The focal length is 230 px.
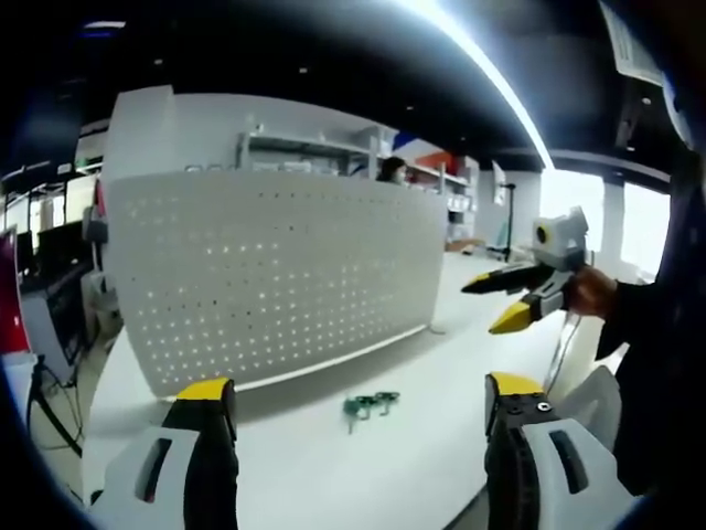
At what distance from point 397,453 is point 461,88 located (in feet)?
11.169

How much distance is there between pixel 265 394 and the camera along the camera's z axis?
1.159 ft

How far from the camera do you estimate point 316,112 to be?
2.584 metres

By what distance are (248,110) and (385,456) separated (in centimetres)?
313.0

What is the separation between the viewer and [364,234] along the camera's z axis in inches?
17.25

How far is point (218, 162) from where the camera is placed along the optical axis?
2118mm

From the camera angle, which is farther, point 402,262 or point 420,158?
point 420,158

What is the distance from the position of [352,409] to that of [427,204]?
1.520 feet

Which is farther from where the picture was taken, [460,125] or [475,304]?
[460,125]

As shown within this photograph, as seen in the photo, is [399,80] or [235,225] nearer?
[235,225]

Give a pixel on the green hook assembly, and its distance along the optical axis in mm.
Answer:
[370,405], 351 mm

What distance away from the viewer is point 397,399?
0.371 m

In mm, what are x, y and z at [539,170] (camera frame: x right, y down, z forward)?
(4121, -2239, 3703)

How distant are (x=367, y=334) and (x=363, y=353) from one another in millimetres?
49

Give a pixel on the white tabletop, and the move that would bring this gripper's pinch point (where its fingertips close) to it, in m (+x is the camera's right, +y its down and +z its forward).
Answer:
[365, 464], offset (0.015, 0.211, 0.112)

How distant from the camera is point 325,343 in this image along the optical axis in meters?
0.446

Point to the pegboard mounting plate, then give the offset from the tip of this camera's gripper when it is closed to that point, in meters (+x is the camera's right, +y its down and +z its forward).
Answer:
[275,277], offset (-0.125, -0.039, 0.229)

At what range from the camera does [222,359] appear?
1.059ft

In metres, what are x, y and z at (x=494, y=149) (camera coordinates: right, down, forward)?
(2.829, -2.470, 3.726)

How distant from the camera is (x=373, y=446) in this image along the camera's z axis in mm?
268
